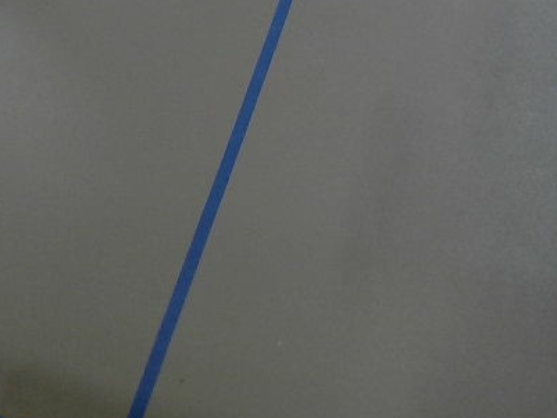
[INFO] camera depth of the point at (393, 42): 40.9 centimeters.
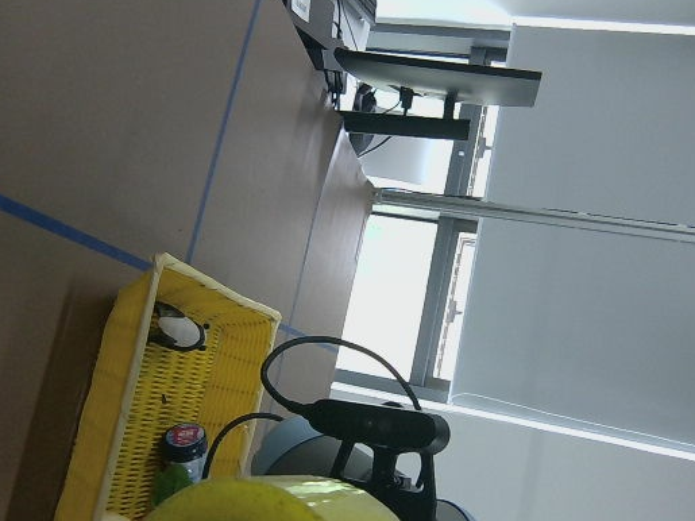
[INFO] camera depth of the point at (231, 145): 76.2 centimeters.
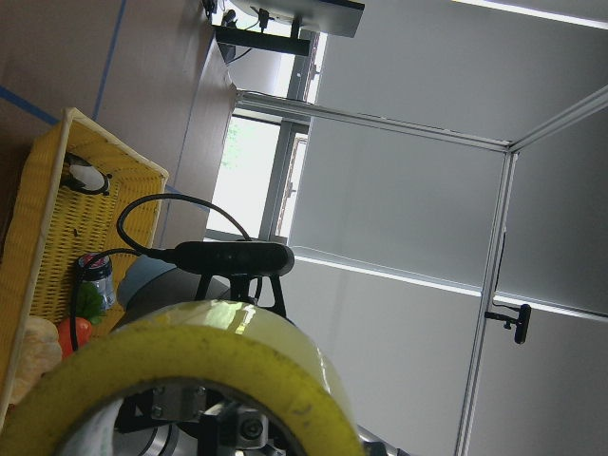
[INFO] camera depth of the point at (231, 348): 12.0 centimeters.
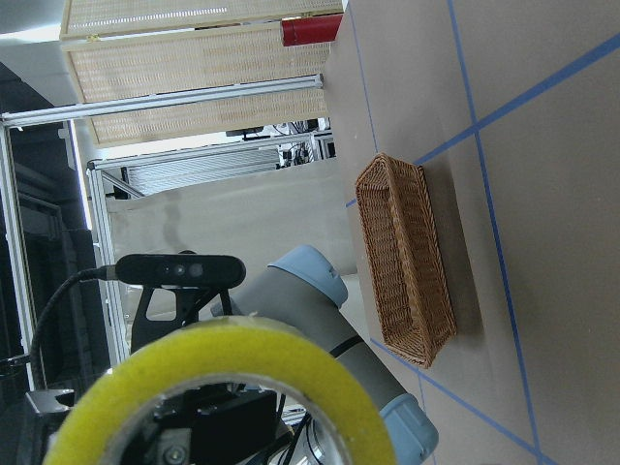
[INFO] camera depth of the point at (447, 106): 60.1 centimeters.
